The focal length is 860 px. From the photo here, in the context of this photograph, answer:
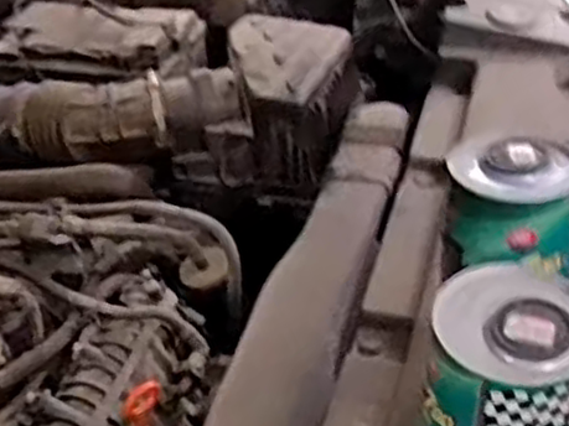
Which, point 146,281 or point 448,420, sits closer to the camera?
point 448,420

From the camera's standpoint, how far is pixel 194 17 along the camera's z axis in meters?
1.203

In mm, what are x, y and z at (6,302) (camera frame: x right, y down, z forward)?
(-270, 88, 842)

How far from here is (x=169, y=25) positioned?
3.800ft

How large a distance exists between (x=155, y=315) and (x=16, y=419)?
158mm

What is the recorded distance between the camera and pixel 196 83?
1035 millimetres

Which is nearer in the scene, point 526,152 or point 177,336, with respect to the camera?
point 526,152

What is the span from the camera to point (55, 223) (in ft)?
2.888

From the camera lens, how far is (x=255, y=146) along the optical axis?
1021 millimetres

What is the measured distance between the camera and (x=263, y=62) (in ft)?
3.439

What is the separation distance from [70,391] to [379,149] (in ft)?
1.453

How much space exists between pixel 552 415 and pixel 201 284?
52.6cm

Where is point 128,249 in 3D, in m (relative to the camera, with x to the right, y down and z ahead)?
(-0.165, 0.039, 0.915)

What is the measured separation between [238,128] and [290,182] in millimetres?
89

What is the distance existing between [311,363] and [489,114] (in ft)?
1.280

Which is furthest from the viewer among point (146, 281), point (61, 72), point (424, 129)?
point (61, 72)

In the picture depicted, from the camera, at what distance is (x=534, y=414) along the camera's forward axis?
0.450m

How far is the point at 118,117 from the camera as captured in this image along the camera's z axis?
1016 mm

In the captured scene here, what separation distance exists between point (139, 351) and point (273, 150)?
0.318 meters

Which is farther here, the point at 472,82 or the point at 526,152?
the point at 472,82

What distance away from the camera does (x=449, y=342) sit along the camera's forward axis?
1.503 feet

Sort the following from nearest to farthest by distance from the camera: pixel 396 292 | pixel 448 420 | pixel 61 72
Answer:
pixel 448 420 → pixel 396 292 → pixel 61 72

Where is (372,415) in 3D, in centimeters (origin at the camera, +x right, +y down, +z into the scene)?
(6.9, 15.9, 66.8)
